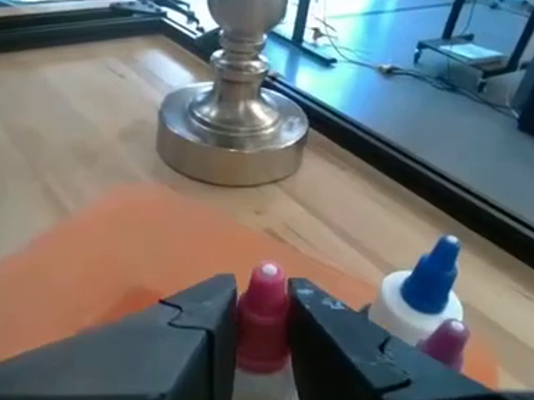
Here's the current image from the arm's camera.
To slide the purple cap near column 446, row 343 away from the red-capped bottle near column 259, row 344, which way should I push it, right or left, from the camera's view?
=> right
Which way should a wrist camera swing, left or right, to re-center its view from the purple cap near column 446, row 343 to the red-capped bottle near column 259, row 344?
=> left
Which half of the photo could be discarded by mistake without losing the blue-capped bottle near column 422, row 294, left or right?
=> left
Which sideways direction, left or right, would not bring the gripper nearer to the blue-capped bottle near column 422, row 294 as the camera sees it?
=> left
